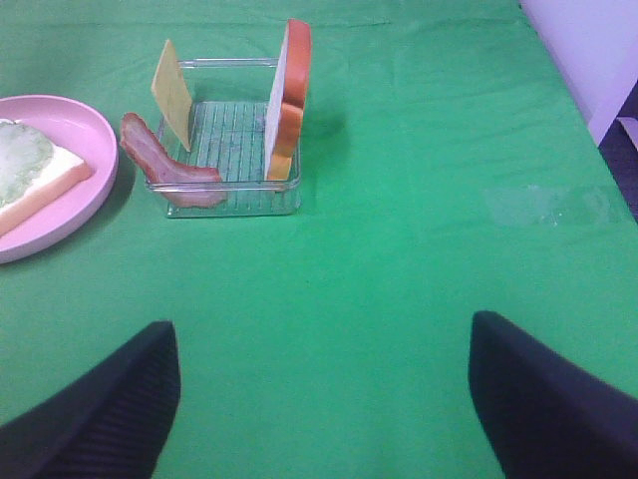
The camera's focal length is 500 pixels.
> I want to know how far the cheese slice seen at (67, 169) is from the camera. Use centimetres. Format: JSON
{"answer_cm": 46.9}
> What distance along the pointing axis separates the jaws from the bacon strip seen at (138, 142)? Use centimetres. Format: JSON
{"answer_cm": 31.6}
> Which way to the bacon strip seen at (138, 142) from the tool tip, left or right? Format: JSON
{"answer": "left"}
